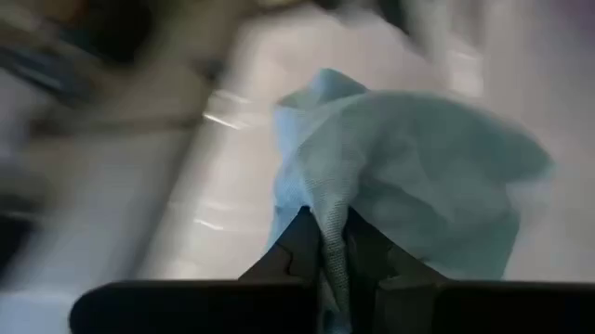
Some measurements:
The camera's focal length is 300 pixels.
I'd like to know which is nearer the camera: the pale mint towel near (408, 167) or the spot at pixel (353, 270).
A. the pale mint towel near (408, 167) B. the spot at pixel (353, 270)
B
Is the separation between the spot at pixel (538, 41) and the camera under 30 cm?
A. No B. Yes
A
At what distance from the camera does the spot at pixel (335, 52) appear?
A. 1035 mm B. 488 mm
B
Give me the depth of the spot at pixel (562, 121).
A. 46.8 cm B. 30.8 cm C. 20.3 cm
B
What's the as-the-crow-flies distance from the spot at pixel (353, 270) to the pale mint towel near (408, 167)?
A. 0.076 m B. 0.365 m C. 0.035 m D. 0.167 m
A
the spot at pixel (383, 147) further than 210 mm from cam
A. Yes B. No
B
